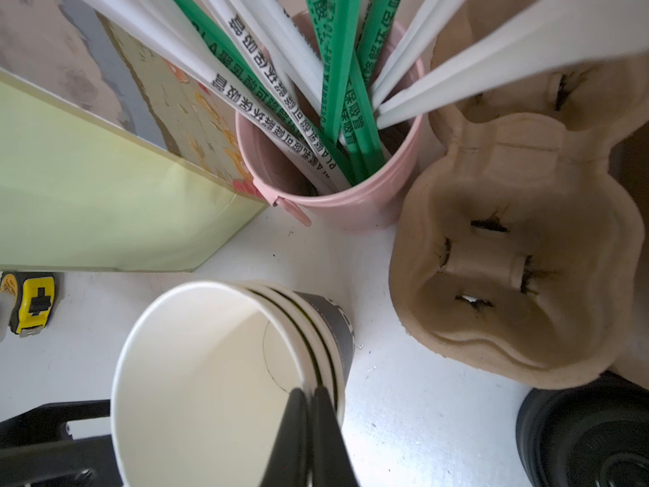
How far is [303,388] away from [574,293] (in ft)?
0.472

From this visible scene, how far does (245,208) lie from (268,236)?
0.032 metres

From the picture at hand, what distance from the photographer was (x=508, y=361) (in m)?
0.143

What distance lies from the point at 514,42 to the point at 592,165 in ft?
0.401

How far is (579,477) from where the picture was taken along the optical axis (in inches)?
6.31

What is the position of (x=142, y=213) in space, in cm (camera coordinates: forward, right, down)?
(18.3, -12.0, -1.8)

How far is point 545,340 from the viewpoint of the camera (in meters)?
0.155

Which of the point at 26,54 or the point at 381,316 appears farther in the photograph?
the point at 381,316

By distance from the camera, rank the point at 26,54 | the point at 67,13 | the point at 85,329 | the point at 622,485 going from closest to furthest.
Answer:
the point at 26,54 < the point at 67,13 < the point at 622,485 < the point at 85,329

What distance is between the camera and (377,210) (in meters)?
0.176

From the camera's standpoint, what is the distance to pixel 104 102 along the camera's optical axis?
12.6cm

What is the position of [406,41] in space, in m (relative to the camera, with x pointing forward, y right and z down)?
(0.118, 0.033, -0.077)

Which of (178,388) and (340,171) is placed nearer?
(178,388)

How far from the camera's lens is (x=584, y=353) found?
13.9cm

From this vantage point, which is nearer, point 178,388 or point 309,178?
point 178,388

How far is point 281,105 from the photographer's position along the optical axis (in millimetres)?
143

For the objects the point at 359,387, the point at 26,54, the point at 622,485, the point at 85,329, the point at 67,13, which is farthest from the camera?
the point at 85,329

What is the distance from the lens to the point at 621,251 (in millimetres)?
137

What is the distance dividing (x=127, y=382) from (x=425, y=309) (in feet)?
0.489

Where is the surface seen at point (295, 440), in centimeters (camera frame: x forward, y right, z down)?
(7.2, -0.7, 4.6)

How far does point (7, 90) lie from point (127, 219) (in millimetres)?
90

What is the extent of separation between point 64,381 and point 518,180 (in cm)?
48.1

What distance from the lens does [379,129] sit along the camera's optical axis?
0.167m
